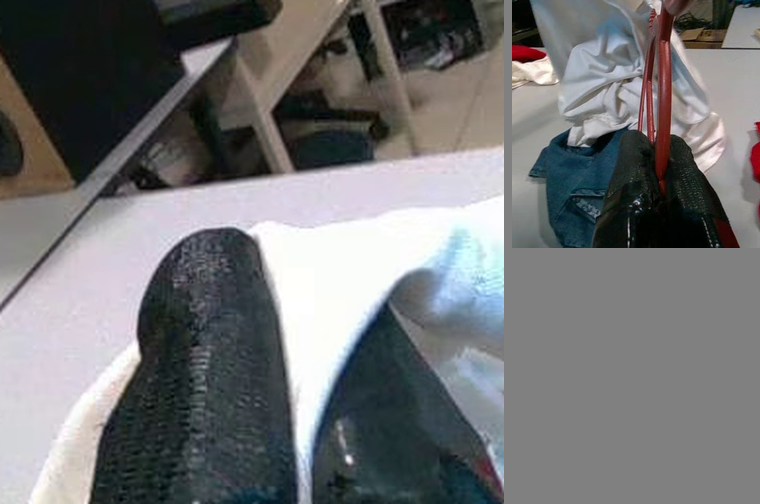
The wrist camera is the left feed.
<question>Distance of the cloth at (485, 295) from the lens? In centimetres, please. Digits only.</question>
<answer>9.1</answer>
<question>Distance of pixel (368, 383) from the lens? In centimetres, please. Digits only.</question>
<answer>6.9</answer>
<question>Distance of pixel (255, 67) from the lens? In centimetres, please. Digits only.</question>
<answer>112.3</answer>
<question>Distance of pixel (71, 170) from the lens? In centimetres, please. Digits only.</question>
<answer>84.2</answer>
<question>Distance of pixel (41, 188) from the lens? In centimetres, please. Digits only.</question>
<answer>87.1</answer>
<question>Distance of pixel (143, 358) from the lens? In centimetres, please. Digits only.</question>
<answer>7.2</answer>
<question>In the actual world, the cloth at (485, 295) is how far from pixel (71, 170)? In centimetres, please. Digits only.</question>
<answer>78.9</answer>
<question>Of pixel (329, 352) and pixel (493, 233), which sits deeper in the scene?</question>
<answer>pixel (493, 233)</answer>
